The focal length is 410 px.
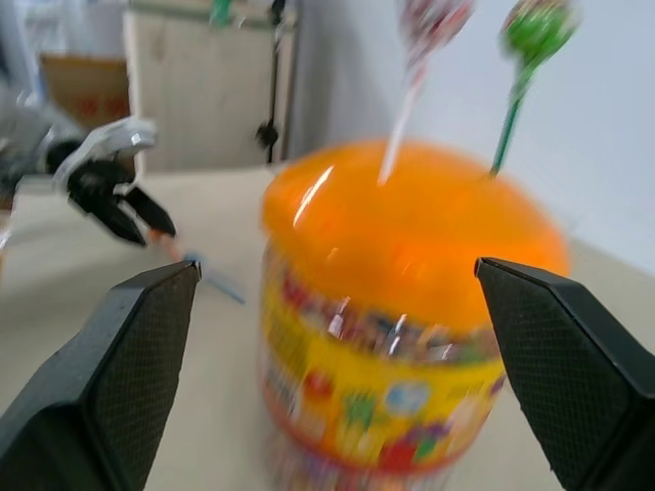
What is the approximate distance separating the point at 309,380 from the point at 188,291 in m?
0.093

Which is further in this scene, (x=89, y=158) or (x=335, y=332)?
(x=89, y=158)

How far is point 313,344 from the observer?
162mm

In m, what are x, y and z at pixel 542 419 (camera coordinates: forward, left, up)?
(0.074, -0.041, -0.032)

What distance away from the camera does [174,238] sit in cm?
46.7

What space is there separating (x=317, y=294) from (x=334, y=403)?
51 mm

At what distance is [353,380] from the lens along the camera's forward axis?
0.519 ft

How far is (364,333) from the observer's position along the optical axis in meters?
0.148

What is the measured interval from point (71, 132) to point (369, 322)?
0.386 metres

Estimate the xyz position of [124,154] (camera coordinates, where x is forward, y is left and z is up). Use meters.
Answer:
(0.389, 0.192, 0.088)

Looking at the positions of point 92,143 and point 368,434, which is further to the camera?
point 92,143

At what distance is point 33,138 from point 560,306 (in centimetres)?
44.9

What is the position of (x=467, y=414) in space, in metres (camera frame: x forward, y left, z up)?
(0.165, -0.060, -0.070)

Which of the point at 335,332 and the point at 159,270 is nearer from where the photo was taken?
the point at 159,270

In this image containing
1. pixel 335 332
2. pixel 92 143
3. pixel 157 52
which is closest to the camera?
pixel 335 332

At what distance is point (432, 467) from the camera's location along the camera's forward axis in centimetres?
18.0

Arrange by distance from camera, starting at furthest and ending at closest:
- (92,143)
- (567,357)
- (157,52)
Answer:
(157,52), (92,143), (567,357)

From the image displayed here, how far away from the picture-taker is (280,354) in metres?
0.182

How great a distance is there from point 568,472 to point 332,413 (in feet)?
0.381

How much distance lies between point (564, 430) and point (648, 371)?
0.68 inches

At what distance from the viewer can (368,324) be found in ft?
0.479

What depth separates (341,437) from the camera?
0.175 metres

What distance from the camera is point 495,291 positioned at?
0.096 metres
